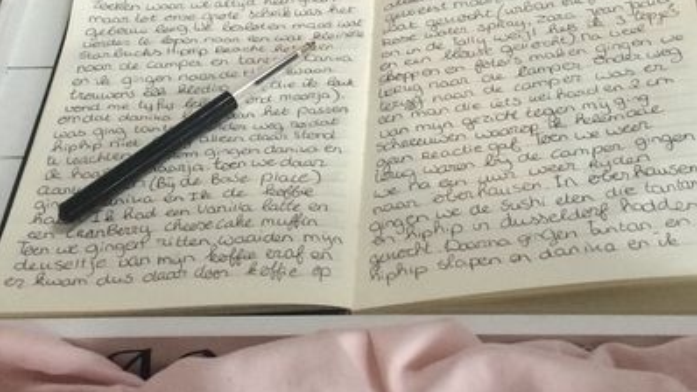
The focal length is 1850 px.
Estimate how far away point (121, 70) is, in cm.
83.7
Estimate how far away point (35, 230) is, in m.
0.779
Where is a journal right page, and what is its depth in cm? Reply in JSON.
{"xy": [547, 119], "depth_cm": 79.1}
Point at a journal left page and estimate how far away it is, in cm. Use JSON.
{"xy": [219, 181], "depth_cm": 79.0}
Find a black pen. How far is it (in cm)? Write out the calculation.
Location: (167, 144)
Edge pixels: (58, 219), (314, 42)
Apparent size = √((314 − 58)² + (219 − 42)²) = 311 px
Actual size ≈ 13.2 cm
Distance = focal length × actual size ÷ apparent size = 1850 × 13.2 ÷ 311 = 78.5 cm
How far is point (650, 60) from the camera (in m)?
0.803
